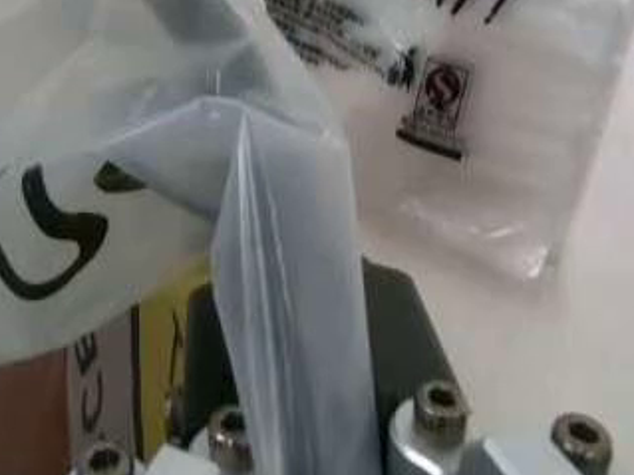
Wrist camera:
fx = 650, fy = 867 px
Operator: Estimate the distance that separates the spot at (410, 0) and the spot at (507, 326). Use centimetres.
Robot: approx 16.4 cm
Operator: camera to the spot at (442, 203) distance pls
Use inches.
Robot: That's 15.7 in.
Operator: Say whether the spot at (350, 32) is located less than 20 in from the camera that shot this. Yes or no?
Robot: Yes.
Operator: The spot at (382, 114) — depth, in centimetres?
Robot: It's about 39.1 cm away.
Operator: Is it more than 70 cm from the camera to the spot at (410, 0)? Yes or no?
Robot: No.
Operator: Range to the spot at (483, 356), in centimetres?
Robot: Somewhere near 43.8 cm.
